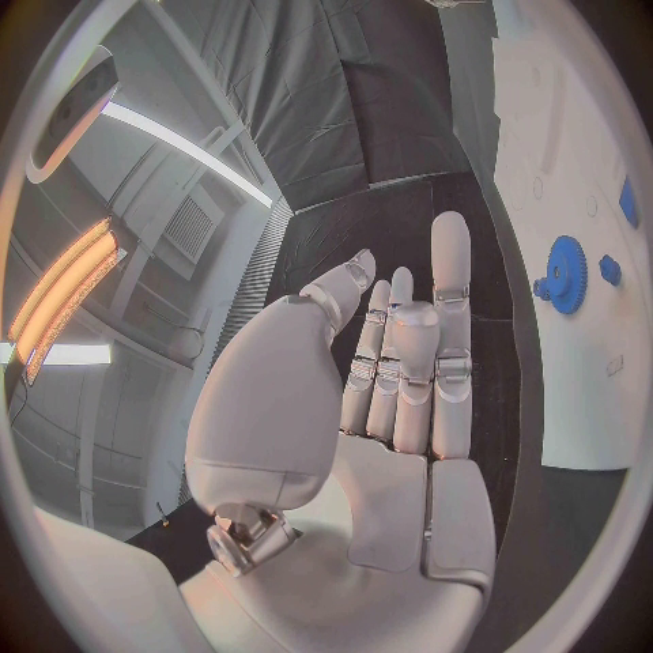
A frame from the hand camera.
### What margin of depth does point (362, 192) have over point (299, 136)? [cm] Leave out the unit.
20.0

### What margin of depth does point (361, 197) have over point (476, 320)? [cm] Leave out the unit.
46.2

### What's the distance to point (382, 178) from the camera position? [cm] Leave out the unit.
103.5

